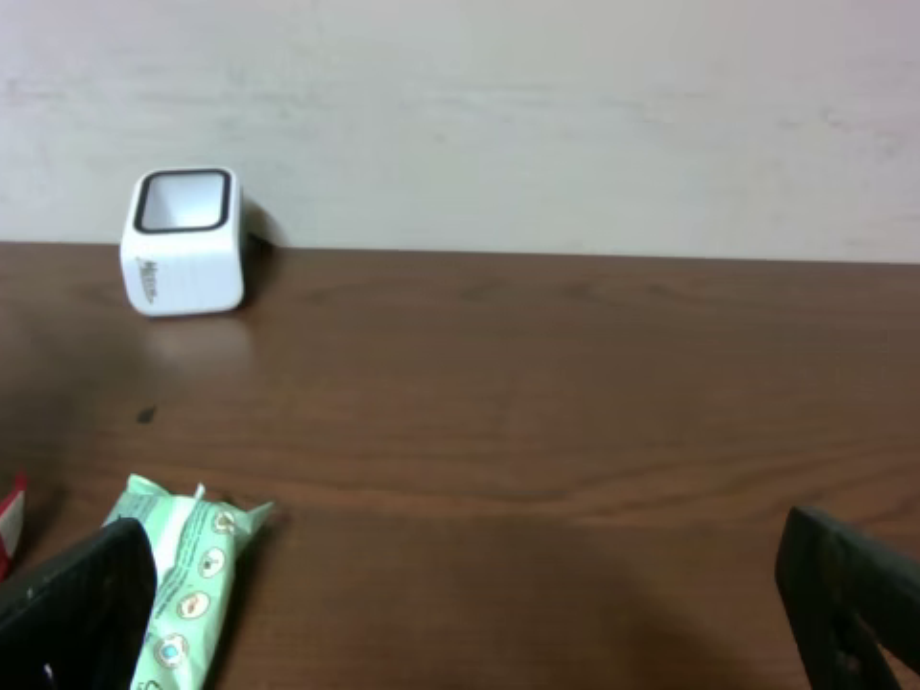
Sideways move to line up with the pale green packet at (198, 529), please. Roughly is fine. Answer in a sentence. The lateral move that lines the hand up with the pale green packet at (198, 529) is 11cm left.
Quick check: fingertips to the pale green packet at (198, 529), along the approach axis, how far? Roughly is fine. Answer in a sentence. Measured along the approach axis, the fingertips are short of the pale green packet at (198, 529) by 13cm.
